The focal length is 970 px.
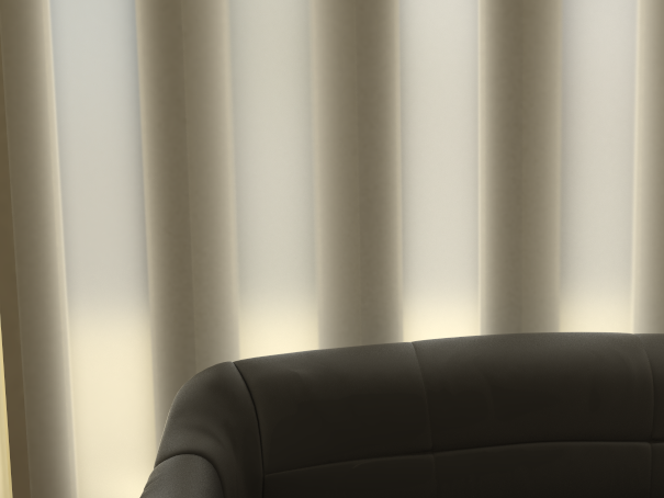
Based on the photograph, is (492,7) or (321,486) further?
(492,7)

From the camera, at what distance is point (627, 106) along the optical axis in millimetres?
3232

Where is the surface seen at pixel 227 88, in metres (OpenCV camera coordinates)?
(-0.33, -0.51, 3.15)

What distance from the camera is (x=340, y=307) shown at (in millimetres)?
3242

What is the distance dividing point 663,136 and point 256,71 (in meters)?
1.38

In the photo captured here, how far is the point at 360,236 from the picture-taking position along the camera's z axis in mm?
3221

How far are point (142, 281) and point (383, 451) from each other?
3.19ft

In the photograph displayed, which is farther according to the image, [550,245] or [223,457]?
[550,245]

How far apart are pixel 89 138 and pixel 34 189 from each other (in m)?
0.24

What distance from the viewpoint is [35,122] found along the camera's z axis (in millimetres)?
3122

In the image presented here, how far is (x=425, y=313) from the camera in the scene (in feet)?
10.7

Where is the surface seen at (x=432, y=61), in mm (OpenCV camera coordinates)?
(330, -609, 3179)

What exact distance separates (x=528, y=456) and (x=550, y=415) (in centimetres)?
14

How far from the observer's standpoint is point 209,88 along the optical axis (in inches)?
124

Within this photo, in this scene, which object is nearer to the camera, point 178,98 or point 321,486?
point 321,486

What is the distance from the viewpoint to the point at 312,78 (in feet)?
10.4

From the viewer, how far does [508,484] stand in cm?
287

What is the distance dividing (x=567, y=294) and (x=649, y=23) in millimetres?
942

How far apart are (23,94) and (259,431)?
129 centimetres

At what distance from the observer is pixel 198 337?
322cm

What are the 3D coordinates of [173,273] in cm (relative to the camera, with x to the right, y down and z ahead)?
(-51, 8, 320)
